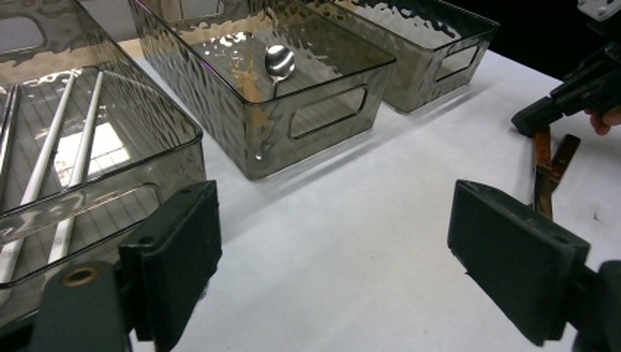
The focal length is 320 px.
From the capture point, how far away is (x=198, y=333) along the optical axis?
17.9 centimetres

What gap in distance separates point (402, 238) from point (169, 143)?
195 mm

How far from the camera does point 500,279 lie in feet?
0.257

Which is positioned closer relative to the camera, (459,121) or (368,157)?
(368,157)

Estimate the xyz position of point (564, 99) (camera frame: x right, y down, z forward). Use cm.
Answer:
(26.0, -7.9, 32.2)

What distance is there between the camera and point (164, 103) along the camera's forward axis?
0.212 m

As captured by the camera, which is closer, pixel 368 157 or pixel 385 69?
pixel 385 69

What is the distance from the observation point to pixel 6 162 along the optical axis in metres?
0.245

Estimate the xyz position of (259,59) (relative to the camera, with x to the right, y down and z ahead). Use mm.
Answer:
(-64, -150, 406)

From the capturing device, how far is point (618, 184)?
31.8 centimetres

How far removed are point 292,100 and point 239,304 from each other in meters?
0.138

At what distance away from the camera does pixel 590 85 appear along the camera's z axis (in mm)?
310

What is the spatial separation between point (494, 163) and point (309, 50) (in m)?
0.234

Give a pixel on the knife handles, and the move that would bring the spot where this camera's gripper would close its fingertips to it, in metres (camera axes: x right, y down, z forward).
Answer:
(544, 172), offset (0.212, -0.011, 0.186)

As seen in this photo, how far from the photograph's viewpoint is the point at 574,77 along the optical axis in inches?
12.72

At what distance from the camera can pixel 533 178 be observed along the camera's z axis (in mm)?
308

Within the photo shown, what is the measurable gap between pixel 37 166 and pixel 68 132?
0.143 feet

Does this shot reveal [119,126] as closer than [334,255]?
No
